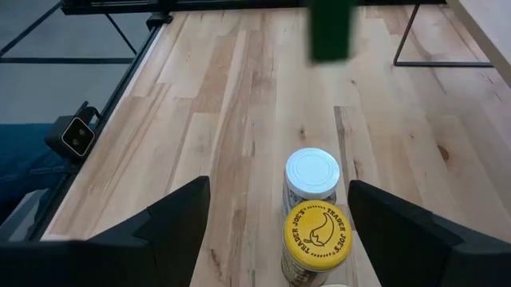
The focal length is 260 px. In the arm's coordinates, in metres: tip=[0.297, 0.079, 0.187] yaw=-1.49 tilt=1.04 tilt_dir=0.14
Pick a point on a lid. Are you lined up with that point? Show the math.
Lid: pixel (316, 226)
Where the gripper would land if lowered straight down: (283, 257)
Gap right in the picture ≈ 0.024 m
Gap up in the picture ≈ 0.017 m
Picture right, in the arm's axes = (cos(yaw), sin(yaw)) = (cos(-1.49), sin(-1.49)) = (0.081, -0.997)
Picture up, in the arm's axes = (-sin(yaw), cos(yaw)) = (0.997, 0.081)
Move = gap right · picture right + gap up · picture up = 0.024 · (0.081, -0.997) + 0.017 · (0.997, 0.081) = (0.019, -0.023) m
Goal = tip + move = (0.297, 0.079) + (0.019, -0.023) = (0.316, 0.056) m
Length of the move = √(0.019² + (-0.023)²) = 0.030 m
Lined up (within 0.02 m)? 0.030 ≥ 0.02, so no
